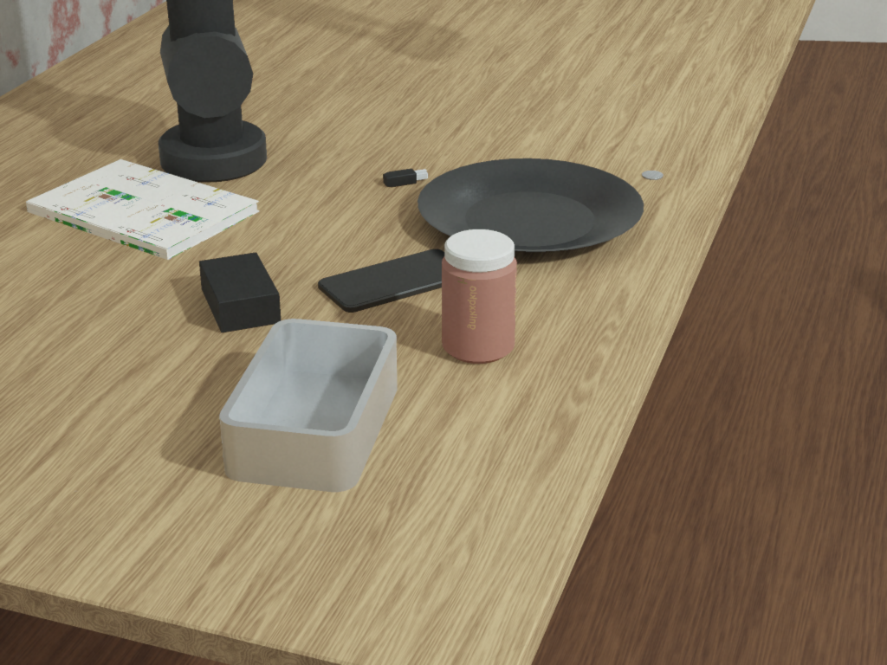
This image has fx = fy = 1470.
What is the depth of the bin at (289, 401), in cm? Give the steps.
Physical size: about 14.0 cm
Edge pixels: (230, 395), (386, 412)
Size in the image = sqrt((386 - 230)^2 + (412 - 395)^2) = 157 px
Distance from the camera = focal length * physical size / size in the image = 1470 * 14.0 / 157 = 131.1 cm
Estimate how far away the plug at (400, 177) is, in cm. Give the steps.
Physical size: about 5.6 cm
Edge pixels: (383, 180), (427, 173)
Size in the image = sqrt((427 - 383)^2 + (180 - 173)^2) = 45 px
Distance from the camera = focal length * physical size / size in the image = 1470 * 5.6 / 45 = 182.9 cm
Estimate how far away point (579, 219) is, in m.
1.665
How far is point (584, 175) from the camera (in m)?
1.738
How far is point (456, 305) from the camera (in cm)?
136.5
